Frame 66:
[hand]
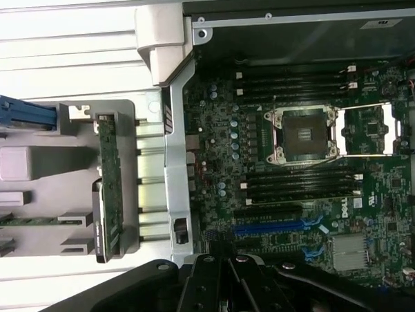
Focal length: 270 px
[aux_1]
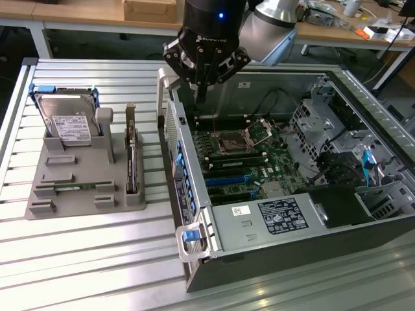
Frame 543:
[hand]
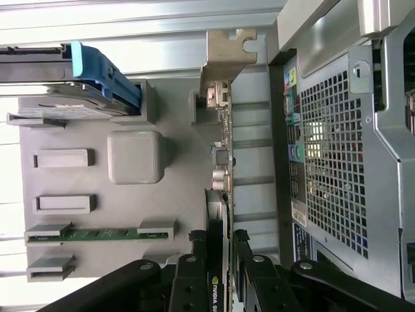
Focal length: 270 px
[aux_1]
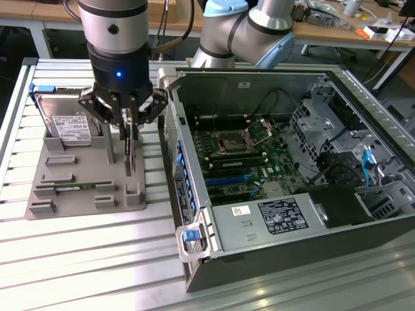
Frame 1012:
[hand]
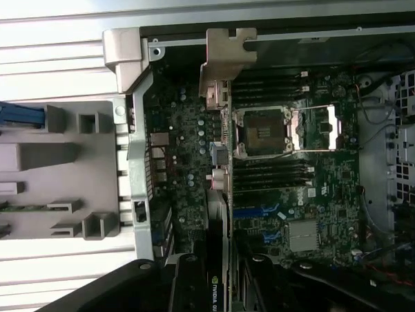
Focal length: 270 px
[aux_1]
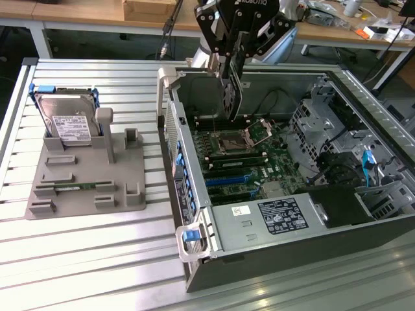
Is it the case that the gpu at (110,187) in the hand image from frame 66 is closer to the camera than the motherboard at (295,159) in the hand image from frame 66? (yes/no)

Yes.

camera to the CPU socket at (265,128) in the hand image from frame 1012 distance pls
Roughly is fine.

Roughly 398 mm from the viewpoint.

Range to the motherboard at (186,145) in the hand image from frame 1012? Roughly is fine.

I'd estimate 398 mm.

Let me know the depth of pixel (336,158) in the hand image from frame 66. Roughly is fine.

Its depth is about 352 mm.

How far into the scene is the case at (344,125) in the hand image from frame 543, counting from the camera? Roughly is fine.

168 mm.

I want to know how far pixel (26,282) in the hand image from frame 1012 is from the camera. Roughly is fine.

Pixel (26,282) in the hand image from frame 1012 sits about 424 mm away.

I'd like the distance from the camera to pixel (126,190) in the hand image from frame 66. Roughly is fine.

About 365 mm from the camera.

